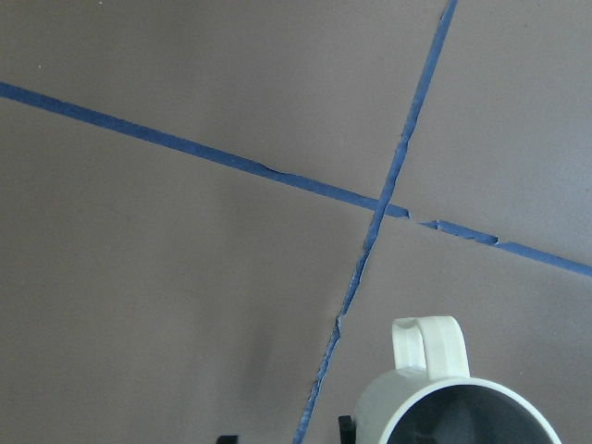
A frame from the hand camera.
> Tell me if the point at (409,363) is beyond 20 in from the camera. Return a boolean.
False
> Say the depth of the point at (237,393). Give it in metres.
0.383 m
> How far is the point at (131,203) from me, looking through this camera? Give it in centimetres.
33.2 cm
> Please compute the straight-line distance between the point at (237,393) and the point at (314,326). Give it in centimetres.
9.0 cm
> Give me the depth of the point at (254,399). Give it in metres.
0.387 m
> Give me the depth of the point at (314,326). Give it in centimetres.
38.5 cm
